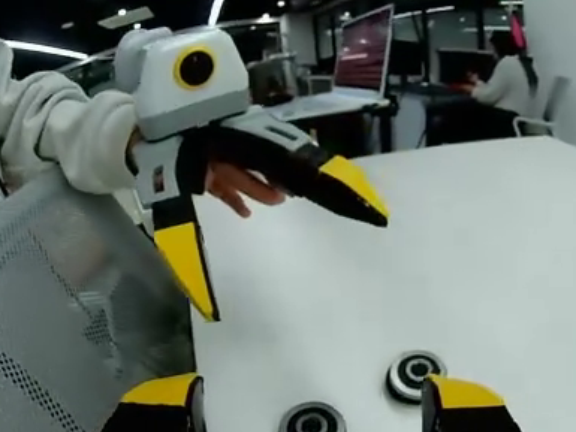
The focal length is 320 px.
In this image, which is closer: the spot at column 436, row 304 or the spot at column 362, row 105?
the spot at column 436, row 304
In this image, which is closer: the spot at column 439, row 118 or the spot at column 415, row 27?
the spot at column 439, row 118
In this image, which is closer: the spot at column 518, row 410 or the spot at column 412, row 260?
the spot at column 518, row 410
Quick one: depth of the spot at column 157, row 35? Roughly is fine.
about 181 mm
